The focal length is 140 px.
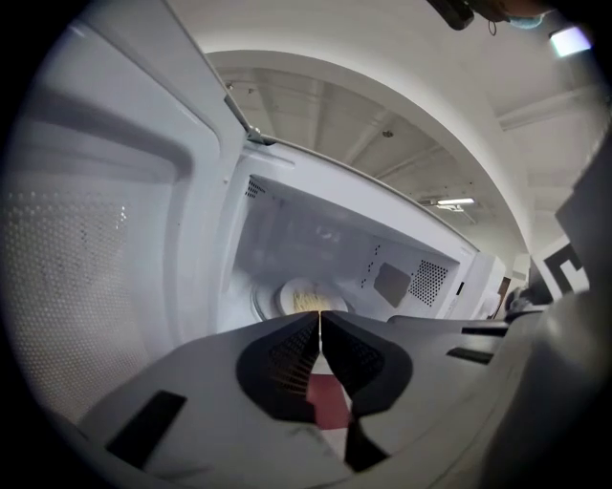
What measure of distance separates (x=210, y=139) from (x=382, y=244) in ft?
1.294

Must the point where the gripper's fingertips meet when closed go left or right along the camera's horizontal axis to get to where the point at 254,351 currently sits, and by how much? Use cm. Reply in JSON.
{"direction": "left", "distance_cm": 3.4}

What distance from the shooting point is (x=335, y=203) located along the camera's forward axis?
0.120 m

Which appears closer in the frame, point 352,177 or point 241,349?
point 241,349

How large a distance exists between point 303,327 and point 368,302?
30.7 cm

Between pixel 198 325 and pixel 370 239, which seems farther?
pixel 370 239

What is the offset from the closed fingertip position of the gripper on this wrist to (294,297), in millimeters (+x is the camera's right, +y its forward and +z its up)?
(-42, 142, -51)

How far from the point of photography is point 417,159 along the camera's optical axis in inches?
97.71

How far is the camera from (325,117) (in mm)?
2434

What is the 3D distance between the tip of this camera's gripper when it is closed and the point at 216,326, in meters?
0.122

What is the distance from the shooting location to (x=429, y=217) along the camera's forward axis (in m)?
0.130

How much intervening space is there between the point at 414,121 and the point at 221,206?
1.668m

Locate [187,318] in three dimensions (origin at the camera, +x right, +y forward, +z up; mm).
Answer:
(-96, 83, -60)

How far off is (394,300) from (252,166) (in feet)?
1.042

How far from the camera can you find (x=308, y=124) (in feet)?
9.080

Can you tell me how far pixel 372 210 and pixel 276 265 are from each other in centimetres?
32.1

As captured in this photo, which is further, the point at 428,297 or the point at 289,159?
the point at 428,297

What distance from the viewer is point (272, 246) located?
1.245ft

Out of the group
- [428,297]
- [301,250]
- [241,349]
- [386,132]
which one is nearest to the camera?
[241,349]

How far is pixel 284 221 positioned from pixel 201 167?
1.035 ft

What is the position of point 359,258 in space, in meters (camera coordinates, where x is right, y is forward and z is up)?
(0.138, 0.415, -0.052)

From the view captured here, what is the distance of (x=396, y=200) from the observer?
0.122m

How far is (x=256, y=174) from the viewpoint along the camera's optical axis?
107 mm

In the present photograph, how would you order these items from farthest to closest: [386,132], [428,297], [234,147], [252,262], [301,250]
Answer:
[386,132] > [301,250] > [252,262] > [428,297] > [234,147]

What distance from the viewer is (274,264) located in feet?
1.268

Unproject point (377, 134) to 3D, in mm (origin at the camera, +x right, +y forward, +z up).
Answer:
(1289, 2349, 2132)

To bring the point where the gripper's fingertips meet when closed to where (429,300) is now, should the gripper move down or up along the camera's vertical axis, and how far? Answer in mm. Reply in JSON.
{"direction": "down", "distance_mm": 42}
